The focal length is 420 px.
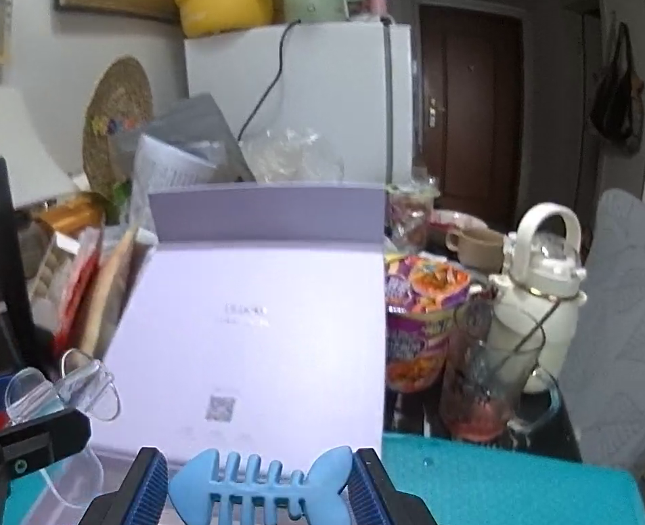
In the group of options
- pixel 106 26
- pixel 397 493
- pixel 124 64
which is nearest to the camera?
pixel 397 493

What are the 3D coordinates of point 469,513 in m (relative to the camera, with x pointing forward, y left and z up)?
(0.255, -0.117, -0.177)

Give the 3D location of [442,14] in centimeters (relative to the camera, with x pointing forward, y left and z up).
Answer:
(305.4, -109.1, 217.1)

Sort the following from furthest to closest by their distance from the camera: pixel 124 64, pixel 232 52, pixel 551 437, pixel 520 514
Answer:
pixel 232 52
pixel 124 64
pixel 551 437
pixel 520 514

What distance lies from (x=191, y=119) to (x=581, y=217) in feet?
8.908

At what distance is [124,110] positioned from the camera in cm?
57.4

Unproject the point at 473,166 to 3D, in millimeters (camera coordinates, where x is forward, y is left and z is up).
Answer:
(3526, -1358, 898)

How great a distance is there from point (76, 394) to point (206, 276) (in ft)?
0.741

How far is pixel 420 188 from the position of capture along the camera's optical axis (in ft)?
2.220

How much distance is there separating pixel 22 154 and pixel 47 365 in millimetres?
328

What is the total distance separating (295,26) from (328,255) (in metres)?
0.670

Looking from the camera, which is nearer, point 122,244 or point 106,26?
point 122,244

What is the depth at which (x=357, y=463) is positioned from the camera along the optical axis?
0.349 feet

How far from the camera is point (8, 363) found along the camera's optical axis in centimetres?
31.2

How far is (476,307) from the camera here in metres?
0.378

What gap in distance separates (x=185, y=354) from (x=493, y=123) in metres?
3.690

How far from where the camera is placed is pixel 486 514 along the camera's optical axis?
9.97 inches

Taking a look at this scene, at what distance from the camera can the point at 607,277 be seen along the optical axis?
0.632 metres

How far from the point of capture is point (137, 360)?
0.295 m

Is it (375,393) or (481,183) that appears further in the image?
(481,183)

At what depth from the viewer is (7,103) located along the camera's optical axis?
468mm

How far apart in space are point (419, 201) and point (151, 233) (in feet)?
1.422

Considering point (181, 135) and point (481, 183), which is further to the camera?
point (481, 183)
